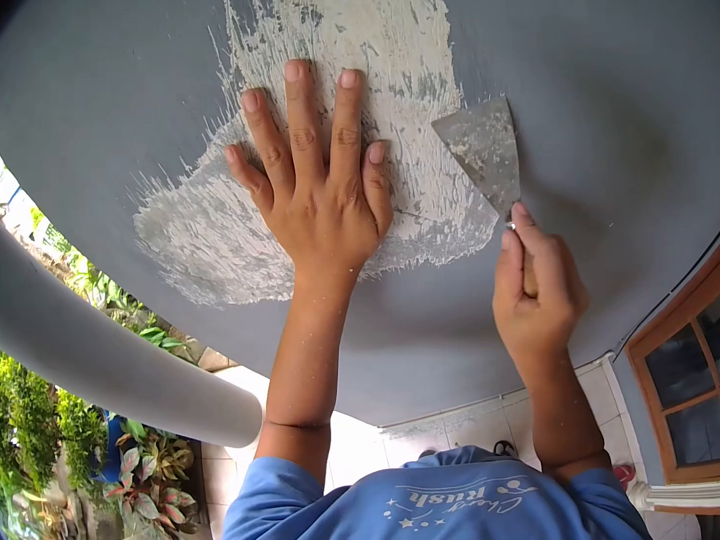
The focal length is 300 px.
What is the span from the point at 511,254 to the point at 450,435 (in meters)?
1.304

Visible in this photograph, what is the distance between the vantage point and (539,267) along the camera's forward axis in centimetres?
17.7

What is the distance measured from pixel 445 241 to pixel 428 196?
6.6cm

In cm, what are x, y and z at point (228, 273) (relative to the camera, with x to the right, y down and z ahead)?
(-13.6, 0.3, 28.9)

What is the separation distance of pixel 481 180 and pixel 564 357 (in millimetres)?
174

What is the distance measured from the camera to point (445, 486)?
244 mm

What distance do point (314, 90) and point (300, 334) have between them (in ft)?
0.681

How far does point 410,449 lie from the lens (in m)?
1.190

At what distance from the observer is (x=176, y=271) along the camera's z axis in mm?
272

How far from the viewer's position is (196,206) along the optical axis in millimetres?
216

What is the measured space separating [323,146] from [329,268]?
0.315ft

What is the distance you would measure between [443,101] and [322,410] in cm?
33.0

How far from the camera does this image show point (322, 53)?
0.466ft

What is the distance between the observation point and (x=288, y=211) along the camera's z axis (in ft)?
0.685

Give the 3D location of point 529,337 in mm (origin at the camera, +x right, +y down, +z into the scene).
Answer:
(127, 50, 197)

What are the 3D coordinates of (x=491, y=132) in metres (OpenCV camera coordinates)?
(0.092, -0.101, 0.184)

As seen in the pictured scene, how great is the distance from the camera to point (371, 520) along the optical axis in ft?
0.647

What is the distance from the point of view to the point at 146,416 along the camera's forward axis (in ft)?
3.429
